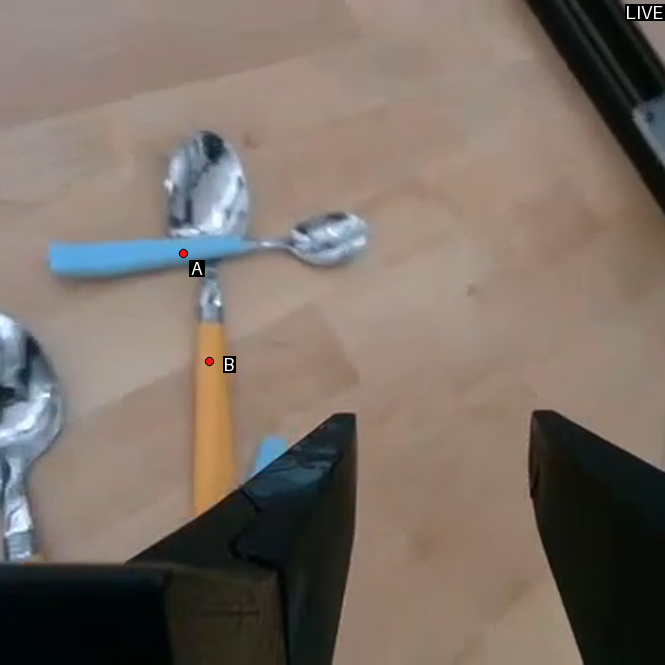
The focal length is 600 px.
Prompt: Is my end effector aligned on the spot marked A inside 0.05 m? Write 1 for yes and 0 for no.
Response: 0

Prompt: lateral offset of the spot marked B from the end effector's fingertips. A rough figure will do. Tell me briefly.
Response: Estimate: 0.09 m to the left.

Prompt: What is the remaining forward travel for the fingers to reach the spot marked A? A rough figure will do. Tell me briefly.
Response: 0.19 m ahead.

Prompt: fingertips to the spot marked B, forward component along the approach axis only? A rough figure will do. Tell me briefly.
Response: 0.16 m in the pointing direction.

